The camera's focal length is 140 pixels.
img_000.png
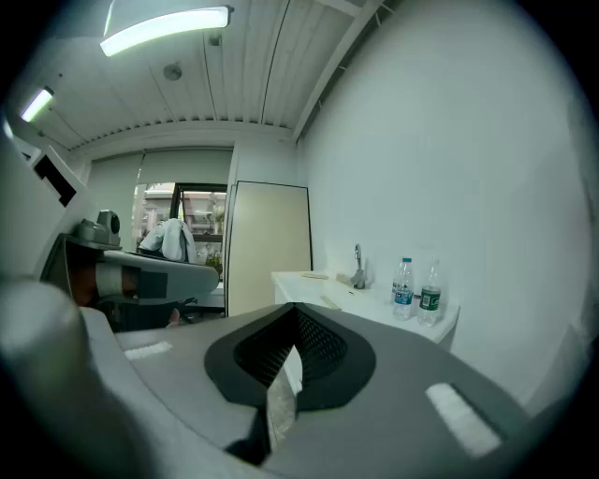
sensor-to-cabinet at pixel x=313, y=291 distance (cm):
79
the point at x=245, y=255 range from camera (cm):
144
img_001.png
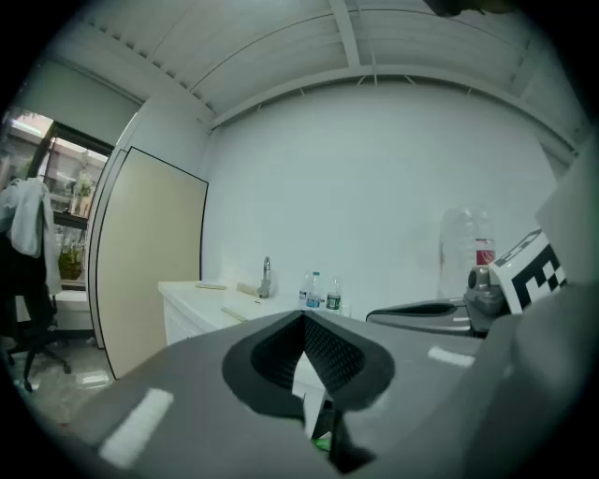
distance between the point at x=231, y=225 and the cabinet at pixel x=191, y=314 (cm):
79
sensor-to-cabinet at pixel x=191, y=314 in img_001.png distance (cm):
45
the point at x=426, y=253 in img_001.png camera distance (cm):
59
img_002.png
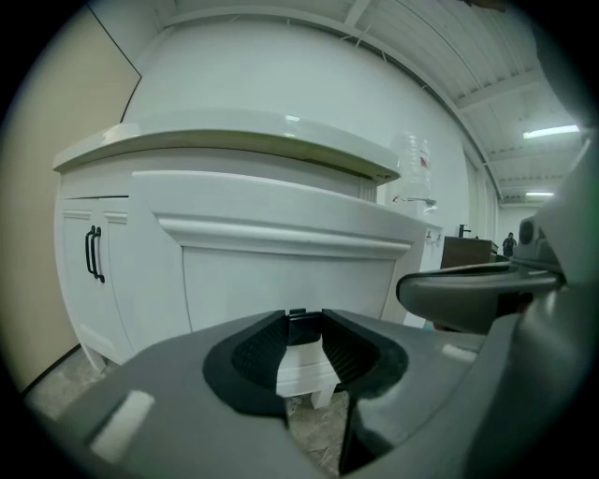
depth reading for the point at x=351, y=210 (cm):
11
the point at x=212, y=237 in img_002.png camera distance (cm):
10
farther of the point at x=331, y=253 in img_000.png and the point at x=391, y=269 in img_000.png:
point at x=331, y=253 in img_000.png
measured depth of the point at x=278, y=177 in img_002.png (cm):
23
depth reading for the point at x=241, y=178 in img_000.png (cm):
179
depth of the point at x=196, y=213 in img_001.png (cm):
124
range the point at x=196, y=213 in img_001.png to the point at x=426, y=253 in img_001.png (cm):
188
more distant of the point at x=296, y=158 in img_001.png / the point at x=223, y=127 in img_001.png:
point at x=223, y=127 in img_001.png
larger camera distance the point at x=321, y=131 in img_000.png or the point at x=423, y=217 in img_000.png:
point at x=321, y=131 in img_000.png
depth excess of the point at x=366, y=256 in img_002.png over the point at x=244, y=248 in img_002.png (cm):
2
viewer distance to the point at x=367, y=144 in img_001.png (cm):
77
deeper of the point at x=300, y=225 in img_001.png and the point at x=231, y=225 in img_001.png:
point at x=231, y=225 in img_001.png
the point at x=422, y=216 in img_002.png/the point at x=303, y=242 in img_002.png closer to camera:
point at x=303, y=242 in img_002.png
